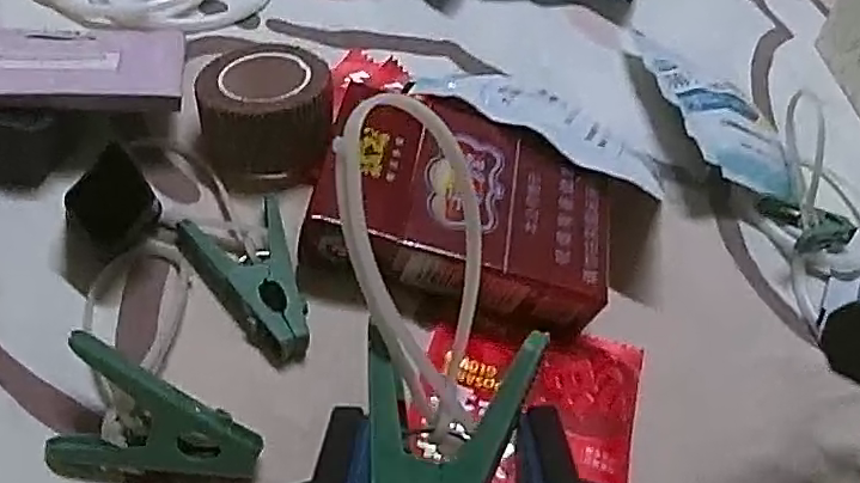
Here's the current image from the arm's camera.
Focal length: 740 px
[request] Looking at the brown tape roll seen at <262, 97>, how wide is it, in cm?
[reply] 4.0 centimetres
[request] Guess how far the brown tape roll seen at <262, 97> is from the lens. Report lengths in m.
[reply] 0.212 metres
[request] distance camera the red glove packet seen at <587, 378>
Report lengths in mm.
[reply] 211 millimetres
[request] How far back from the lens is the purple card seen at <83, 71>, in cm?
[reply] 20.9 centimetres
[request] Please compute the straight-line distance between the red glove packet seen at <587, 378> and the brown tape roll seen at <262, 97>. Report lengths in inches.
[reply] 5.0 inches
